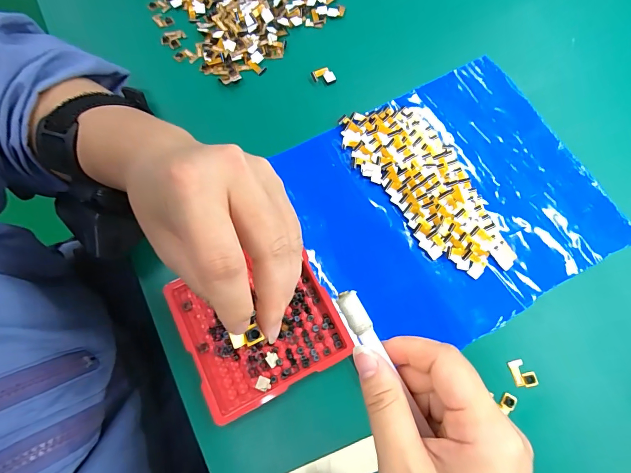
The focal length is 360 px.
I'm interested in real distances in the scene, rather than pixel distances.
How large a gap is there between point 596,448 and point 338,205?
23.8 cm

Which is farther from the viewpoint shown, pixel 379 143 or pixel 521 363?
pixel 379 143

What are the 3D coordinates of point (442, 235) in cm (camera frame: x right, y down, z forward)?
(9.6, -0.1, 26.2)

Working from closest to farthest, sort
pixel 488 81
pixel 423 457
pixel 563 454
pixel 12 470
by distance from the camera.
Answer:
pixel 423 457 < pixel 12 470 < pixel 563 454 < pixel 488 81

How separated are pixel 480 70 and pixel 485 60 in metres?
0.013

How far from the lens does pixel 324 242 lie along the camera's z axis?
269 mm

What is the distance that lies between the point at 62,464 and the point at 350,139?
0.276m

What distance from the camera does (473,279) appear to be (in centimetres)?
25.3

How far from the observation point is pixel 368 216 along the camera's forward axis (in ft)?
0.891

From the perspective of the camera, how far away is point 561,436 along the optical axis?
0.225 meters

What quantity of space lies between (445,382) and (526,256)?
0.489 feet

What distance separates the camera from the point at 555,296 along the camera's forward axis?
244 millimetres

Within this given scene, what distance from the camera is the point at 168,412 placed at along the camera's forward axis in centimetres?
31.2

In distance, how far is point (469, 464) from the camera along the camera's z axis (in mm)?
134

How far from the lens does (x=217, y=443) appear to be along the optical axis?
9.19 inches

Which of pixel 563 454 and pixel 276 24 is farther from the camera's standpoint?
pixel 276 24

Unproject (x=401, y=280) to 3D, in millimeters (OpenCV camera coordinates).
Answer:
(65, 32, 259)

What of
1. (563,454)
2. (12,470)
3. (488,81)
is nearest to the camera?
(12,470)

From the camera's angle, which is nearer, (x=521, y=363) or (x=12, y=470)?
(x=12, y=470)

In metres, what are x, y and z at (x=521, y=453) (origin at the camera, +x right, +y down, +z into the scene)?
(0.082, 0.086, 0.136)

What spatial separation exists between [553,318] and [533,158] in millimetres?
127

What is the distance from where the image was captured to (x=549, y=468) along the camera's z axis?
0.221 meters

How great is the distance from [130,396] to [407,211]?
24.7 centimetres
